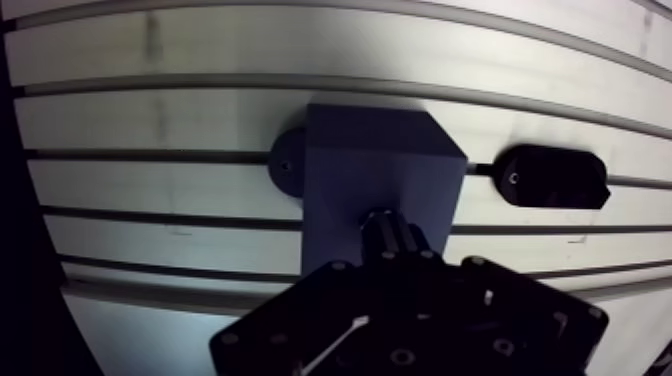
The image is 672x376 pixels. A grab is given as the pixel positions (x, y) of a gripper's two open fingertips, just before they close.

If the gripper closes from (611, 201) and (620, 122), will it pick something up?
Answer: No

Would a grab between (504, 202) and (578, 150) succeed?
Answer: No

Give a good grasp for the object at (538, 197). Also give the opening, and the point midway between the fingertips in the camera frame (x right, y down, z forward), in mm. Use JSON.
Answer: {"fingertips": [[556, 215], [569, 132]], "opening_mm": 69, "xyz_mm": [177, -12, 241]}

